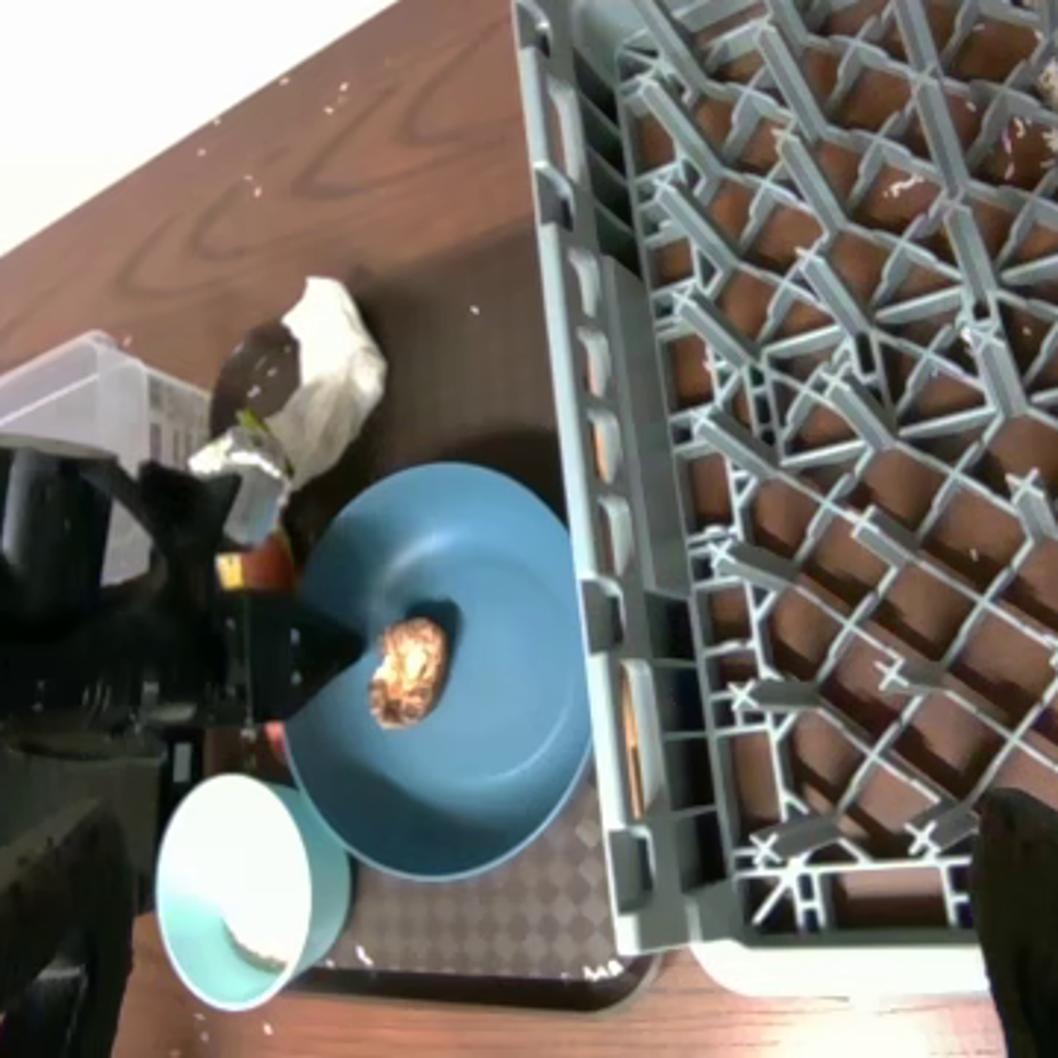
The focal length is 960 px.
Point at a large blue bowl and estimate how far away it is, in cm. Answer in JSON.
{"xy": [445, 548], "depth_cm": 53.0}
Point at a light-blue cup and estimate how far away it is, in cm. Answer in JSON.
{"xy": [251, 865], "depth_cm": 55.1}
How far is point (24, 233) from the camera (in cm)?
84.0
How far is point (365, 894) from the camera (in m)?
0.523
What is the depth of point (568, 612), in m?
0.484
